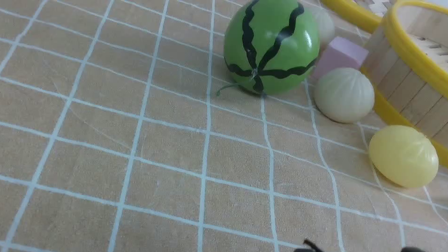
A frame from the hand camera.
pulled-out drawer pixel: not in this picture
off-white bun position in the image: (344, 94)
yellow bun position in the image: (403, 156)
